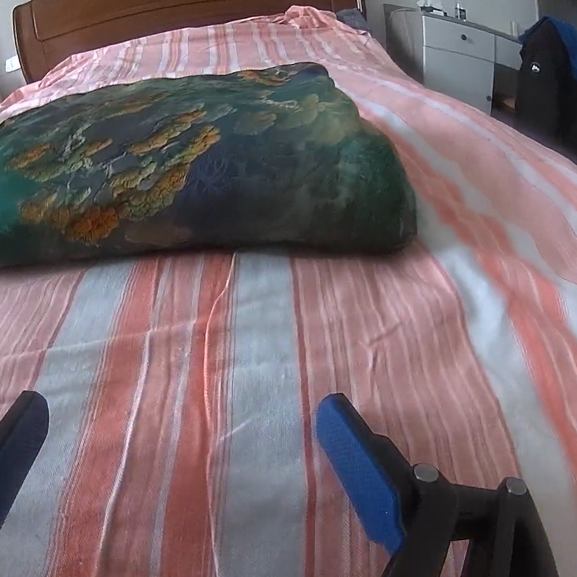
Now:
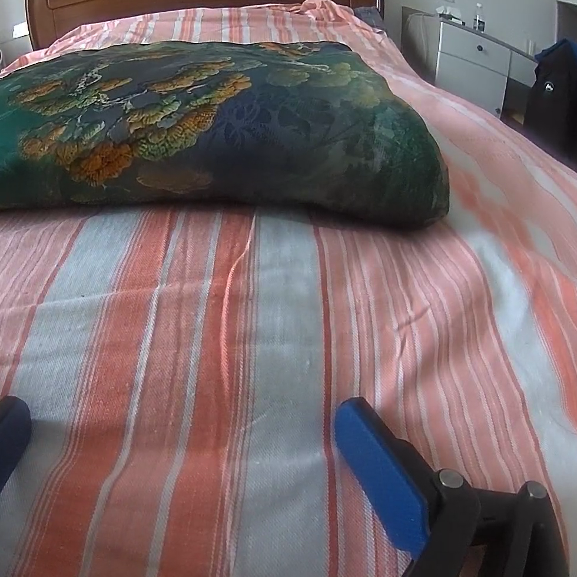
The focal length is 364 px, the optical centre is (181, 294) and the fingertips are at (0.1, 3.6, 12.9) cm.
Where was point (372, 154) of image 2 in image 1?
[337, 192]
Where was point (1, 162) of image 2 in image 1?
[4, 226]
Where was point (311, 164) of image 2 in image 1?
[280, 209]
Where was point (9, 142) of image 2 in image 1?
[9, 208]
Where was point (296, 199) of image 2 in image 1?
[271, 240]
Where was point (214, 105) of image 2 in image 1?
[186, 164]
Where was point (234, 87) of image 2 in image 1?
[204, 142]
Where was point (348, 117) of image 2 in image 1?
[313, 158]
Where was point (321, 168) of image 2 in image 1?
[290, 211]
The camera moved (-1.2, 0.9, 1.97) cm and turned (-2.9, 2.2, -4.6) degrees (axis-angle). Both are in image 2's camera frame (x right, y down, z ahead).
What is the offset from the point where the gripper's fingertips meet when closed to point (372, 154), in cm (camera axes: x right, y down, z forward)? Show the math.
Same point in image 1: (337, 192)
Lens distortion: too large to triangulate
Depth ≈ 13.7 cm
Right of the camera ≈ 8.5 cm
Down from the camera ≈ -6.3 cm
From the fingertips = (right, down, depth) − fingertips = (8.5, -6.3, 13.7) − (0.1, 3.6, 12.9) = (8.4, -9.9, 0.8) cm
Between the fingers? no
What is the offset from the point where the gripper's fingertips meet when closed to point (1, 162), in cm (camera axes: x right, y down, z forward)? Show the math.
Same point in image 1: (4, 226)
Lens distortion: too large to triangulate
Depth ≈ 15.8 cm
Right of the camera ≈ -9.0 cm
Down from the camera ≈ -6.7 cm
From the fingertips = (right, down, depth) − fingertips = (-9.0, -6.7, 15.8) − (0.1, 3.6, 12.9) = (-9.1, -10.3, 2.9) cm
Between the fingers? no
